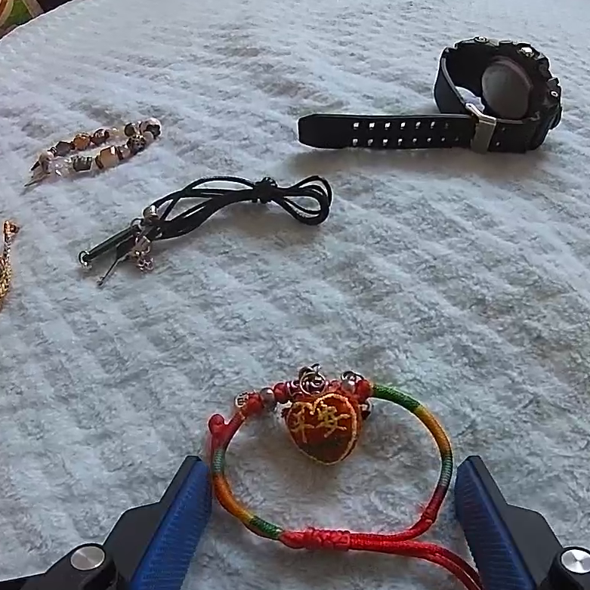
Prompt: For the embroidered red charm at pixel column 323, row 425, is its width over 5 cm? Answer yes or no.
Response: no

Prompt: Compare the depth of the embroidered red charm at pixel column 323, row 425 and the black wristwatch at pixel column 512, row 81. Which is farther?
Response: the black wristwatch

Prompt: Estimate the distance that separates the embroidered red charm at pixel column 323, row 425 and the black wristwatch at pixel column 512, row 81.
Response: about 20.1 cm

